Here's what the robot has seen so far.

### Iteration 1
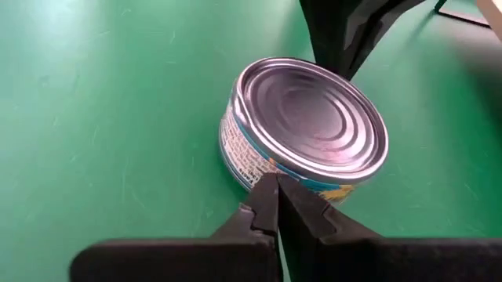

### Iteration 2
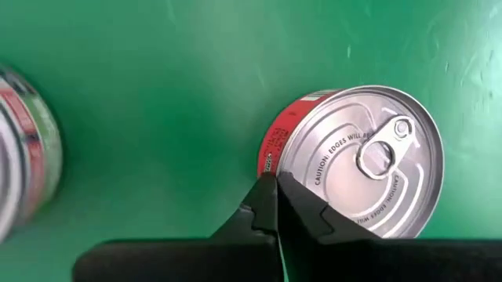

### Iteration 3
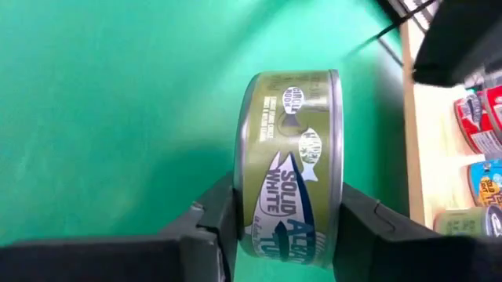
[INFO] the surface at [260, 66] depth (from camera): 20 centimeters
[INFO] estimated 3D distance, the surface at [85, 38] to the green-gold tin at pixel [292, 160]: 13 centimeters
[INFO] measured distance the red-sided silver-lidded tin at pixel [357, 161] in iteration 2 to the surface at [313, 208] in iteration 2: 5 centimeters
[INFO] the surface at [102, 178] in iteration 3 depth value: 12 centimeters
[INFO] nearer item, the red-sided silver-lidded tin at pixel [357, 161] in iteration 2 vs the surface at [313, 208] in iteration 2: the surface at [313, 208] in iteration 2
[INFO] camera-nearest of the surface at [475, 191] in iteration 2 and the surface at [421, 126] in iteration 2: the surface at [421, 126] in iteration 2
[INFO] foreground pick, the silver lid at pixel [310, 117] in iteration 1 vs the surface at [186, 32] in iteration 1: the silver lid at pixel [310, 117] in iteration 1
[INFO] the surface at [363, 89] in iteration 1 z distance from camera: 21 centimeters
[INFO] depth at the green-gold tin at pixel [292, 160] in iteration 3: 8 centimeters
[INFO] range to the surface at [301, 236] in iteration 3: 8 centimeters
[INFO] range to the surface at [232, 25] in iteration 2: 11 centimeters
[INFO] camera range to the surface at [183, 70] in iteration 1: 18 centimeters
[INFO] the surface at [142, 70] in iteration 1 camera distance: 17 centimeters
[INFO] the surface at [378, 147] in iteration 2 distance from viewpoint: 11 centimeters
